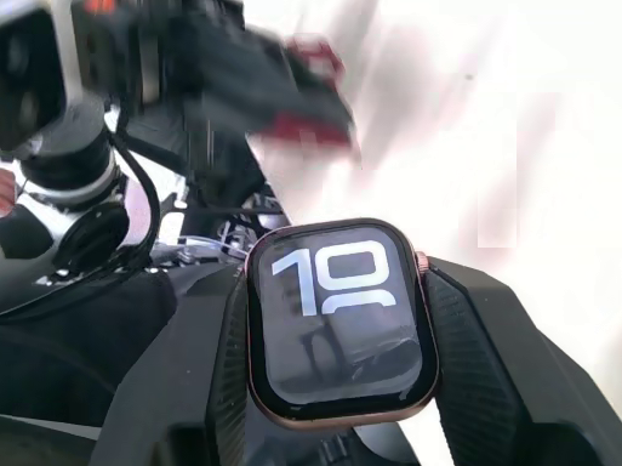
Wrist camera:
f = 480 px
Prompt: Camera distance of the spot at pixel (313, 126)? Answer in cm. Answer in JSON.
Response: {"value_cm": 14.2}

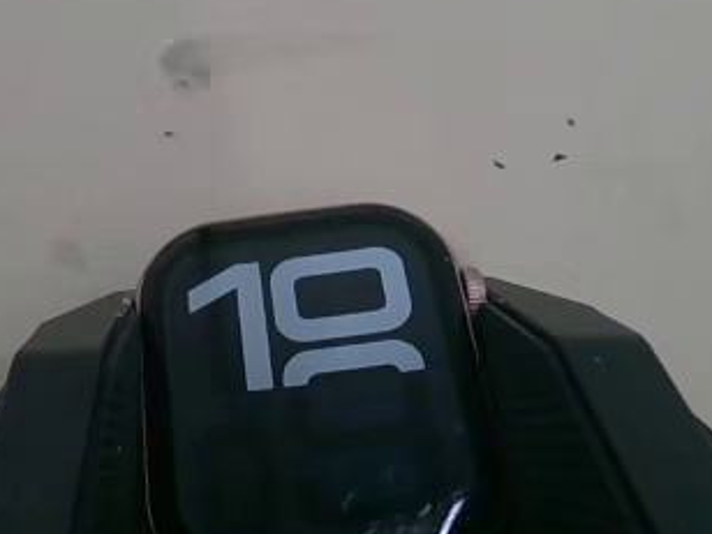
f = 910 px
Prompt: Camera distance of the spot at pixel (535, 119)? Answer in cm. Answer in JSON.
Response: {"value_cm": 12.2}

